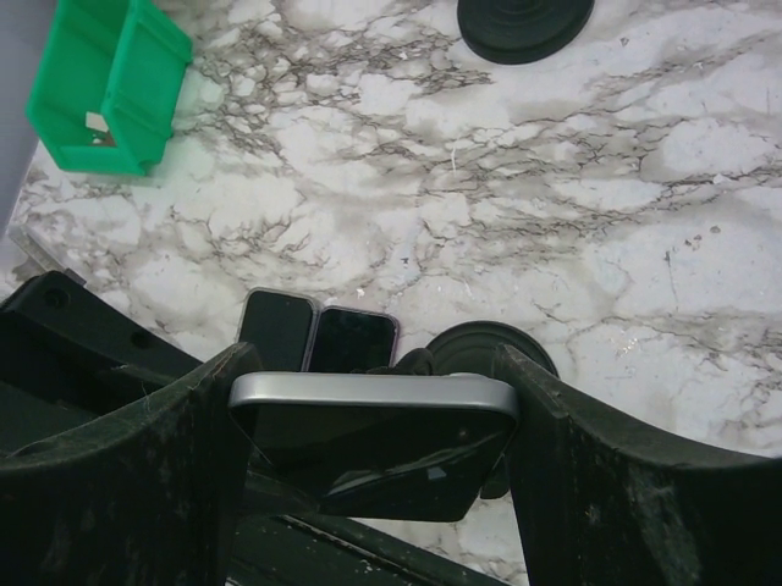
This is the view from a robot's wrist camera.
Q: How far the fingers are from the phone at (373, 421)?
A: 0.039 m from the fingertips.
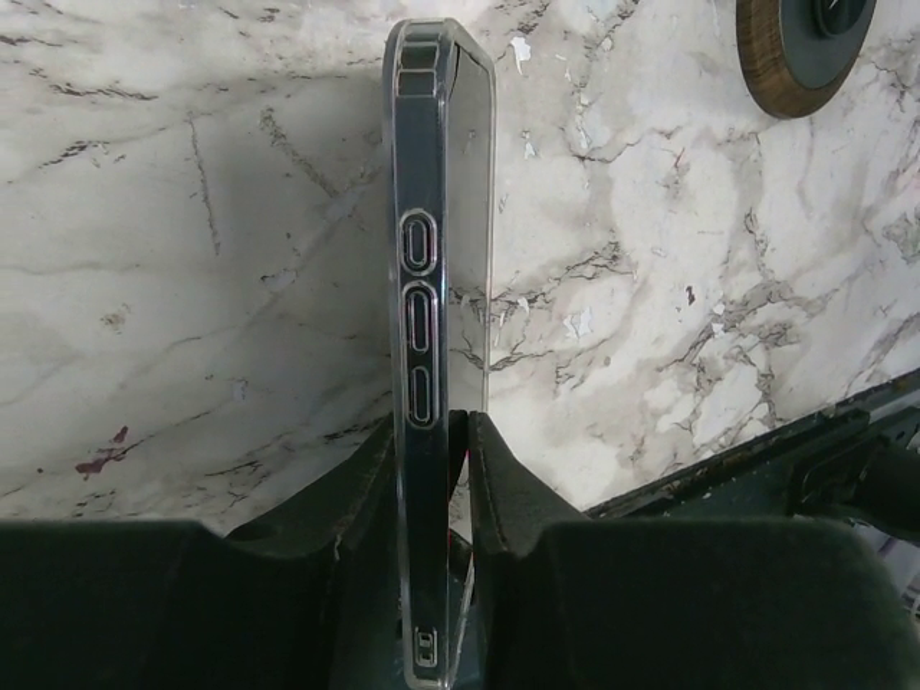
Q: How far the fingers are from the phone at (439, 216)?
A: 0.067 m from the fingertips.
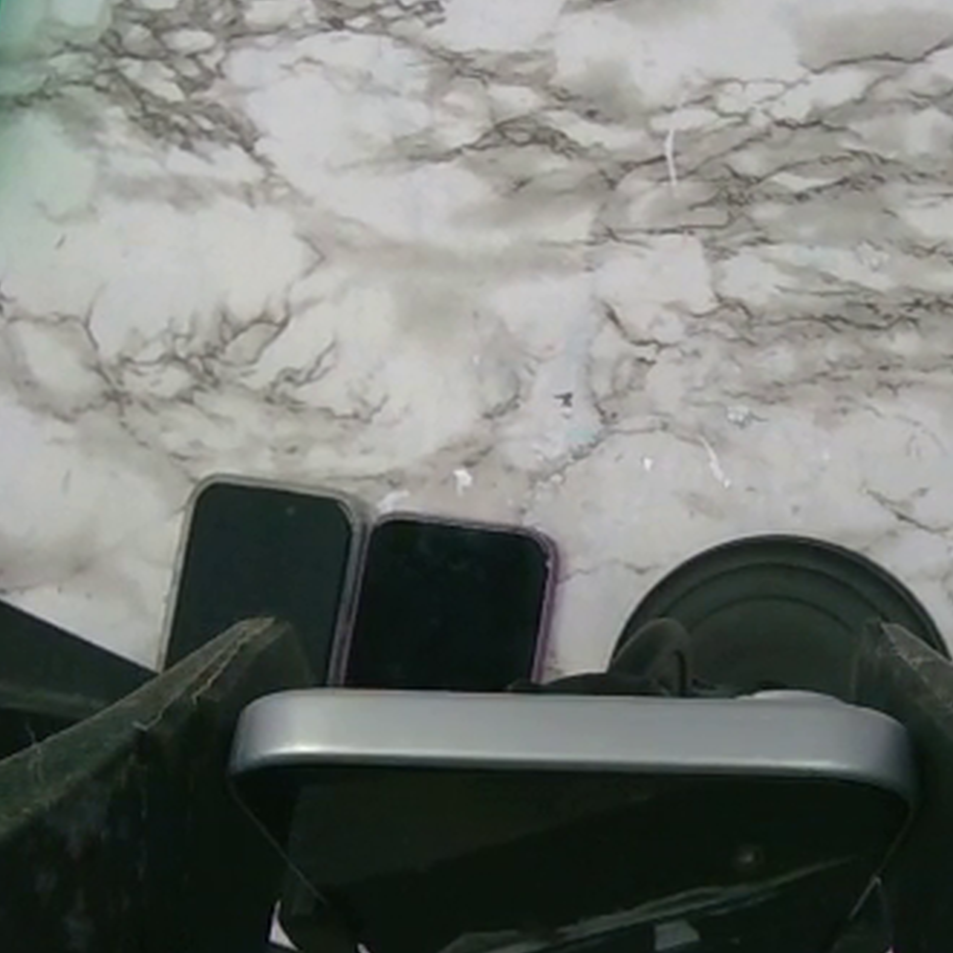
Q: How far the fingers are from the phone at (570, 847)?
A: 0.029 m from the fingertips.
